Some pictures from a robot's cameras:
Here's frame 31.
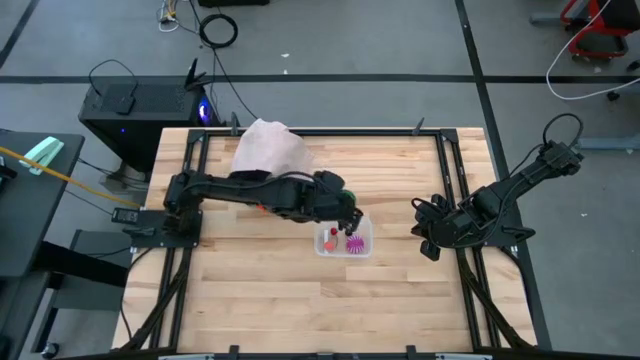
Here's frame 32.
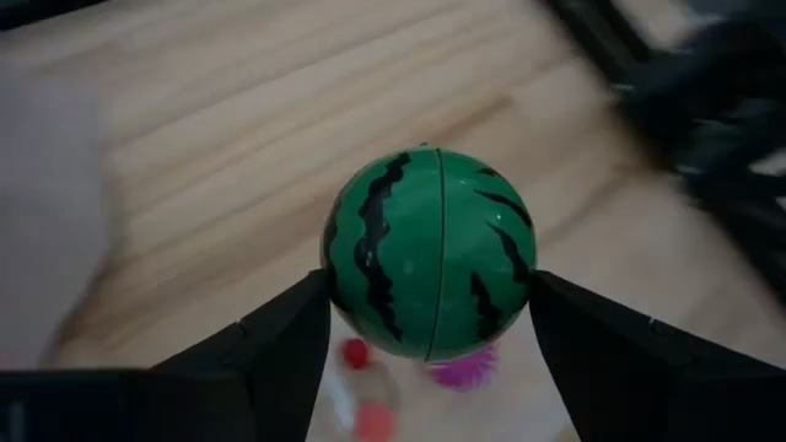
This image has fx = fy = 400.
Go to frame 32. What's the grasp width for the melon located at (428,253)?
5 cm.
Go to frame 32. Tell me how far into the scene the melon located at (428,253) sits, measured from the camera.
9 cm.
